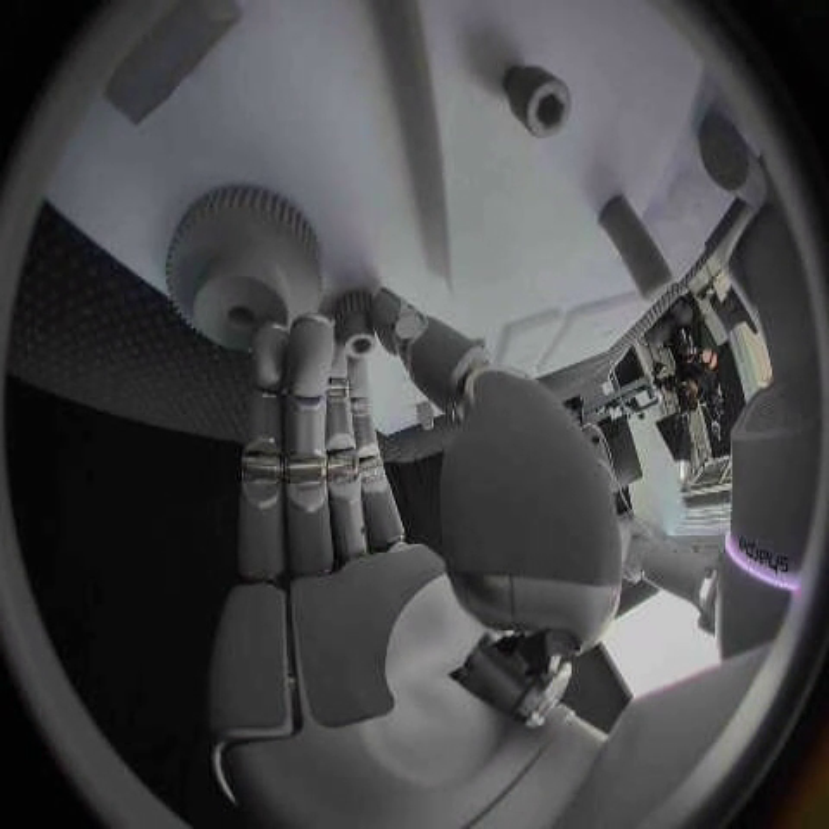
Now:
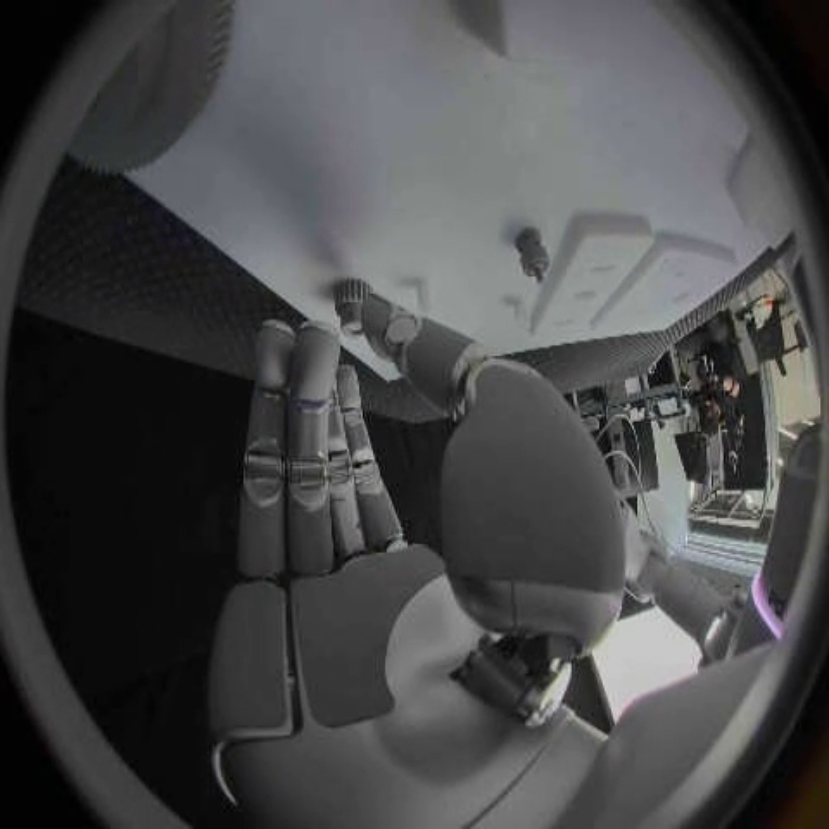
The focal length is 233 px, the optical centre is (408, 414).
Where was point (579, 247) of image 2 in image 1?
[511, 341]
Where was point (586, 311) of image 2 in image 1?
[530, 365]
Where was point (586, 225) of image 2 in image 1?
[514, 328]
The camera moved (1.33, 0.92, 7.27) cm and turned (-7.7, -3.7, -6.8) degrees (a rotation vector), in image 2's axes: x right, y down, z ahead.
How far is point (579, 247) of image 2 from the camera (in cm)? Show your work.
Same point in image 1: (511, 341)
Lens distortion: too large to triangulate
Depth by eye: about 8.8 cm
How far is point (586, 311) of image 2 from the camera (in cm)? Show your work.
Same point in image 1: (530, 365)
Lens distortion: too large to triangulate
Depth by eye: about 15.0 cm
